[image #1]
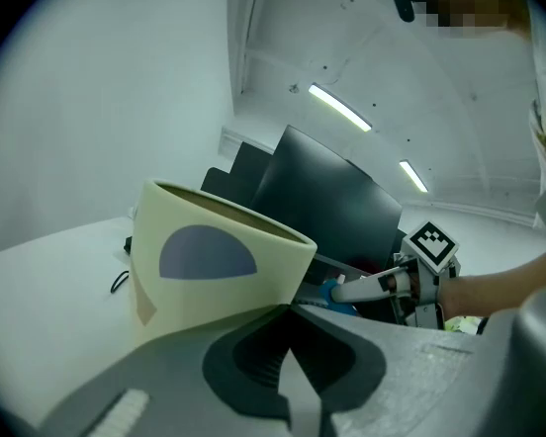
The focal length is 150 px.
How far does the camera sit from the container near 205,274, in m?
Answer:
0.070 m
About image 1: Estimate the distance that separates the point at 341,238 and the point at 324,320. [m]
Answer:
0.389 m
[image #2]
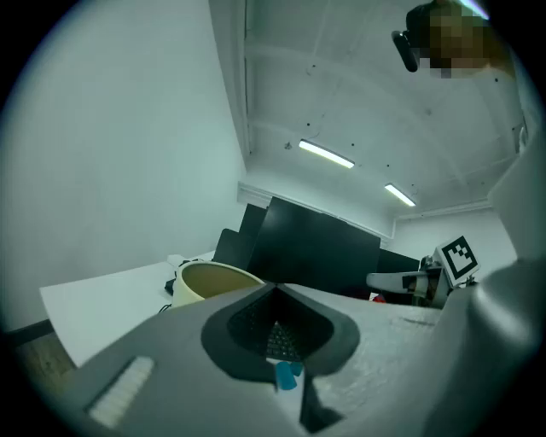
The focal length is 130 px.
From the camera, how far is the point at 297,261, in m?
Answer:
0.440 m
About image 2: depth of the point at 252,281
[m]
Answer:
0.278 m
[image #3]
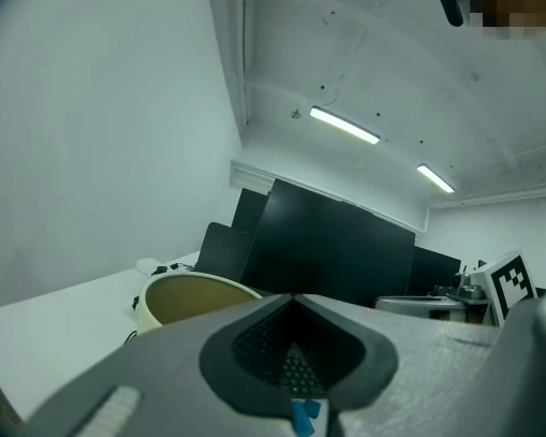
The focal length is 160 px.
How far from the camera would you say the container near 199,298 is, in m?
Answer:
0.254 m
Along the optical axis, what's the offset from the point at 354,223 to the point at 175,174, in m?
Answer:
1.008 m
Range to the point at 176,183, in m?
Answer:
1.520 m
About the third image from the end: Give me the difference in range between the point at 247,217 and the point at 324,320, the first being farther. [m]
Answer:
0.164 m
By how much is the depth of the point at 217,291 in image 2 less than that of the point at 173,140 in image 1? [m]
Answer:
1.060 m
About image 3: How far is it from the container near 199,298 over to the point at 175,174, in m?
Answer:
1.563 m
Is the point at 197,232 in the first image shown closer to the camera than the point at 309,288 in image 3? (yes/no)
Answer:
yes
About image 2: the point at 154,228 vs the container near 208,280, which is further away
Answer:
the point at 154,228
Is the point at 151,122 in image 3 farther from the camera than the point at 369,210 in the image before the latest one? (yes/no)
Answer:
no
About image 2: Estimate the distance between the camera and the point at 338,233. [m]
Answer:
0.479 m
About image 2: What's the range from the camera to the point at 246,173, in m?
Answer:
3.322 m
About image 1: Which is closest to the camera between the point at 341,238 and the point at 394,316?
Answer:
the point at 394,316
